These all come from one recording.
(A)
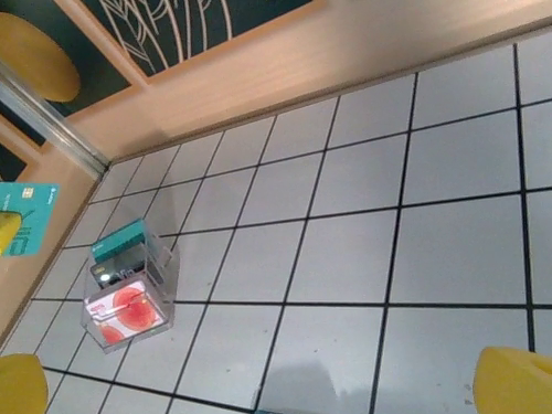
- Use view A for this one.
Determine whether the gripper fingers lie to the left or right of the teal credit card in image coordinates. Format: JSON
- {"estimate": "right"}
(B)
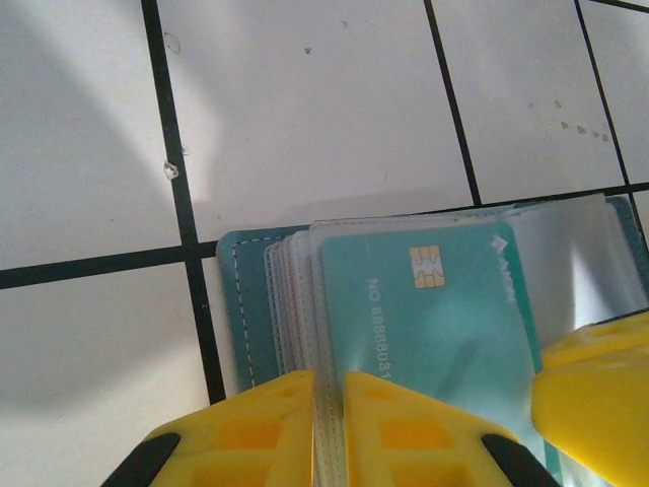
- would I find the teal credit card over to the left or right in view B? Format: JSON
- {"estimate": "right"}
